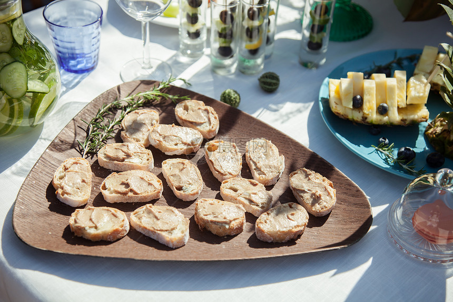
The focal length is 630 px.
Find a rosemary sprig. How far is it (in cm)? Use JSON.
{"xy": [125, 106], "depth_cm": 85.3}
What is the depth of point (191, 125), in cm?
83.1
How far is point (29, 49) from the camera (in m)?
0.767
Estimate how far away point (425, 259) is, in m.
0.719
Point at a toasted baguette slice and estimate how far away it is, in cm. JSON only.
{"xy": [131, 186], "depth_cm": 73.8}
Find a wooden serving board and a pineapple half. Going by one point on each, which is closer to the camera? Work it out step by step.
Wooden serving board: at (202, 244), depth ≈ 70.4 cm
Pineapple half: at (378, 94), depth ≈ 85.8 cm
Comparison: 70.4 < 85.8
Closer: wooden serving board
